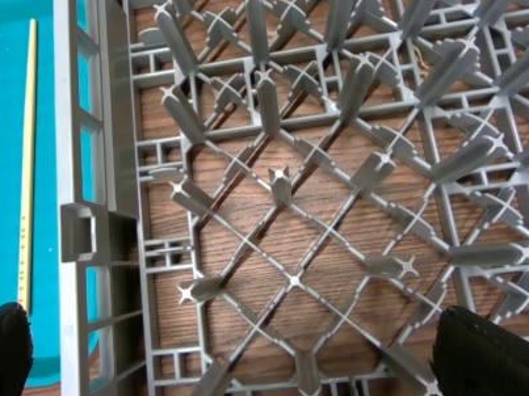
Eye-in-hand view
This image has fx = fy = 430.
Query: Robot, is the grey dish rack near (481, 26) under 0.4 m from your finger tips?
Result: yes
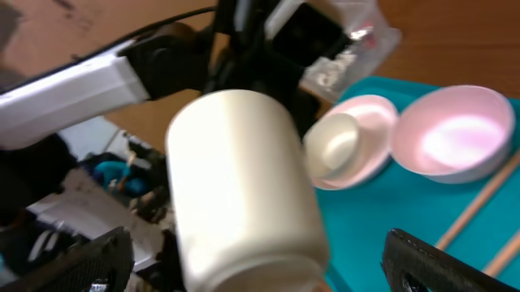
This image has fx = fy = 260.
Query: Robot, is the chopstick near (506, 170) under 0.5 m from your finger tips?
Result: yes
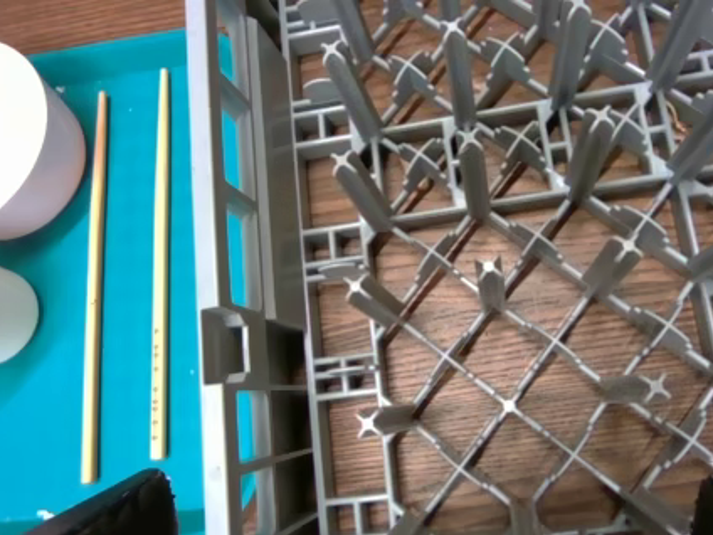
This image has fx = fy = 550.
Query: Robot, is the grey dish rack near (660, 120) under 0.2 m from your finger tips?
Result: no
